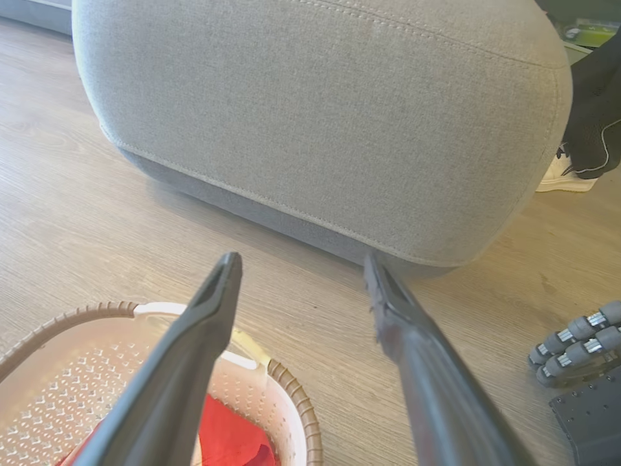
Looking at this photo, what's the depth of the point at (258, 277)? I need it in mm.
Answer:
480 millimeters.
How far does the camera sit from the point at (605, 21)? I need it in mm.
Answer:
1206 millimeters.
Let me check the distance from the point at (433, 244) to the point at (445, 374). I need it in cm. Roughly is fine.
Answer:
32 centimeters.
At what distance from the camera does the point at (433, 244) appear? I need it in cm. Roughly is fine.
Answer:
36 centimeters.
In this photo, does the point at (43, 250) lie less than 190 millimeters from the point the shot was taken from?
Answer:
Nope.
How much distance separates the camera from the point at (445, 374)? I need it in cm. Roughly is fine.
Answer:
6 centimeters.
